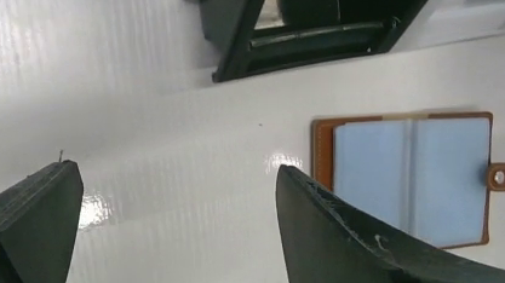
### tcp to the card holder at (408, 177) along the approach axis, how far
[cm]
10.2 centimetres

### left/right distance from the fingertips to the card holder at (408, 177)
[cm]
16.1 centimetres to the right

